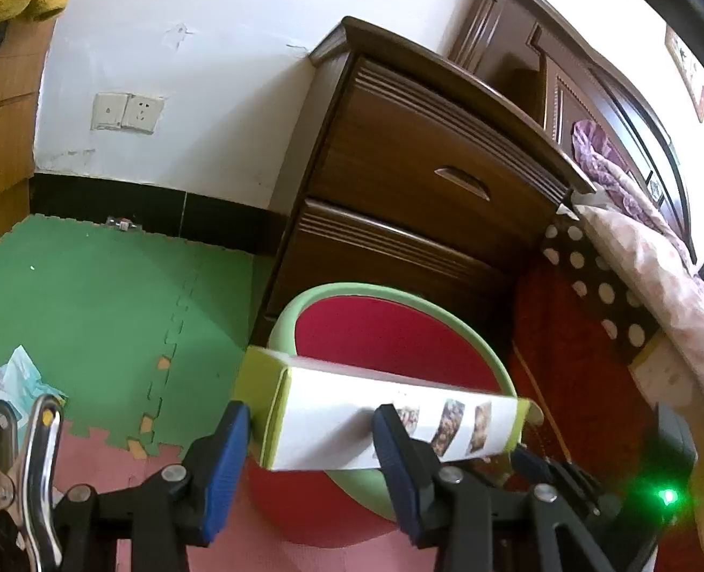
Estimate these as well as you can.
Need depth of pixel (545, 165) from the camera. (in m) 0.421 m.
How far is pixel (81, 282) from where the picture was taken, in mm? 485 mm.
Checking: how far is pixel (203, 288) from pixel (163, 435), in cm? 34.6 cm.
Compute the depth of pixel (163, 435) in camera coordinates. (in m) 0.351 m.
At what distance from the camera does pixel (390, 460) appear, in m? 0.093 m.
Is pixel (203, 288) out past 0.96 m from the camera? No.
